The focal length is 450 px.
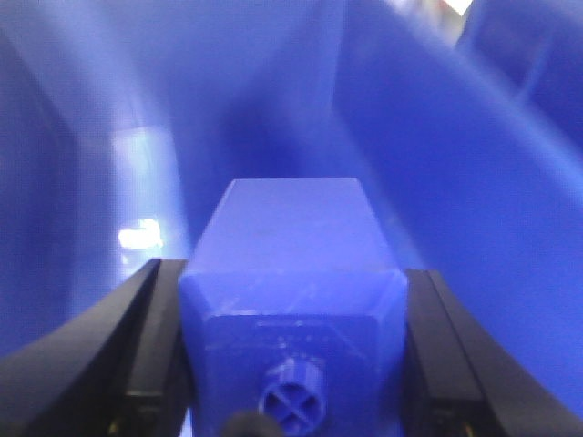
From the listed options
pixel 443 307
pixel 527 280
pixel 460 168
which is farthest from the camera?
pixel 460 168

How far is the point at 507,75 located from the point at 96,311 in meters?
0.455

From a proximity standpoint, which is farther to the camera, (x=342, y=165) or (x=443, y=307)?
(x=342, y=165)

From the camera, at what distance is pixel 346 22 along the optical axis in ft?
1.411

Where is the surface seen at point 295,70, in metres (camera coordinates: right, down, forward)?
(0.015, -0.132, 0.466)

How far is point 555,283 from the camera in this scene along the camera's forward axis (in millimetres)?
247

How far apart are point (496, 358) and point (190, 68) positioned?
41.2 centimetres

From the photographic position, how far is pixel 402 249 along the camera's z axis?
1.282ft

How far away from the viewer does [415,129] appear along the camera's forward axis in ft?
1.150

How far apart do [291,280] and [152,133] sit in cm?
42.8

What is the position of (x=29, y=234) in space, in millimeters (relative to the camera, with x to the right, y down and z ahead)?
(-196, 29, 353)

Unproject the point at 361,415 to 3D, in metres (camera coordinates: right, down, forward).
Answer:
(0.015, 0.041, 0.085)

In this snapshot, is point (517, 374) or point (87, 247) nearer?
point (517, 374)

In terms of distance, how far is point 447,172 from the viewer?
32.1cm

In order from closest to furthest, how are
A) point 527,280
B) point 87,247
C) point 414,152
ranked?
point 527,280 < point 414,152 < point 87,247

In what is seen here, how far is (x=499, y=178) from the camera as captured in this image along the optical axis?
0.272m

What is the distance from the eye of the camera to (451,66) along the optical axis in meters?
0.296

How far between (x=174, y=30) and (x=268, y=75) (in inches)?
4.04

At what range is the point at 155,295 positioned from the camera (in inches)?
4.01

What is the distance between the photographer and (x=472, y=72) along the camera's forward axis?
28.7cm

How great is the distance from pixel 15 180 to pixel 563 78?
44.4cm

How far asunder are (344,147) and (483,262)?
203 millimetres
